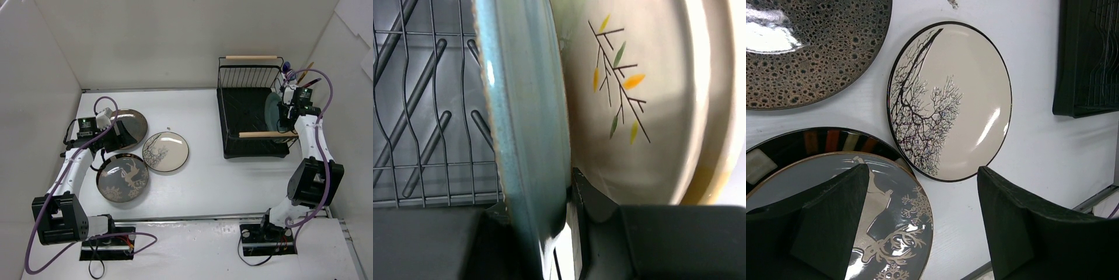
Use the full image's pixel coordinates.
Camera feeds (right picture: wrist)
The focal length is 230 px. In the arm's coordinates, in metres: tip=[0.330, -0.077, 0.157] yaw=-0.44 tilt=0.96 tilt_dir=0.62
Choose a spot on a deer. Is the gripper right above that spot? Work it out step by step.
Deer: pixel (876, 213)
Going straight down, the gripper lands at: (867, 151)
Gap right in the image ≈ 0.014 m
Gap up in the image ≈ -0.075 m
Image right, in the arm's axes = (cos(yaw), sin(yaw)) = (cos(-0.44), sin(-0.44)) = (0.905, -0.426)
Image up, in the arm's axes = (-sin(yaw), cos(yaw)) = (0.426, 0.905)
Move = gap right × image right + gap up × image up = 0.014 × (0.905, -0.426) + (-0.075) × (0.426, 0.905) = (-0.019, -0.074) m
Goal = tip + move = (0.330, -0.077) + (-0.019, -0.074) = (0.311, -0.151) m
Length of the move = √((-0.019)² + (-0.074)²) = 0.076 m
Lined up (within 0.02 m)? 0.076 ≥ 0.02, so no
